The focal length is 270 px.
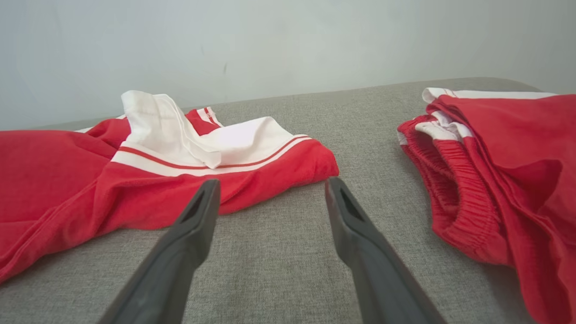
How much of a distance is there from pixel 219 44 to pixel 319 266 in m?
0.417

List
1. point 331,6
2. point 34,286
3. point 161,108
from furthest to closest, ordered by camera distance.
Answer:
1. point 331,6
2. point 161,108
3. point 34,286

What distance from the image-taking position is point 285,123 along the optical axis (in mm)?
286

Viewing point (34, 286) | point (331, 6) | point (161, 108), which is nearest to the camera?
point (34, 286)

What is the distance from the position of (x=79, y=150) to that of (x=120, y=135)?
0.031m

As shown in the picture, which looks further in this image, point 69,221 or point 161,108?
point 161,108

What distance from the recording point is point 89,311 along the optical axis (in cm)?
14.4

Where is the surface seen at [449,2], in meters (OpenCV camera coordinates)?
(0.261, -0.256, 0.419)

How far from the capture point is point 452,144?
163 millimetres

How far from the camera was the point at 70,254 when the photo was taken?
17.2cm

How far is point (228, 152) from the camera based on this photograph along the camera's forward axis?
0.204 meters

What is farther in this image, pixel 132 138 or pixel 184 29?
pixel 184 29

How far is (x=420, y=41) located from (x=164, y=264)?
523 mm

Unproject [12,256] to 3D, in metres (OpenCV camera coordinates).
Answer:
(-0.168, 0.058, 0.150)

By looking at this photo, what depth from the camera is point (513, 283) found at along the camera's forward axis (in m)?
0.143

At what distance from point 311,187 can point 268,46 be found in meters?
0.338

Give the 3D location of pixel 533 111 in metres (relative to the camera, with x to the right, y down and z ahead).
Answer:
(0.171, -0.035, 0.182)

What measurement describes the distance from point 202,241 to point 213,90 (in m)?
0.461

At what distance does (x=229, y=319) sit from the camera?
0.455ft

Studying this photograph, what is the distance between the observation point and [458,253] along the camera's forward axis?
15.7cm

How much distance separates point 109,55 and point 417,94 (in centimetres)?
50.3

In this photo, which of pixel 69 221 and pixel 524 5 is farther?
pixel 524 5

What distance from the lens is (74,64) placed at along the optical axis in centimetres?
45.6
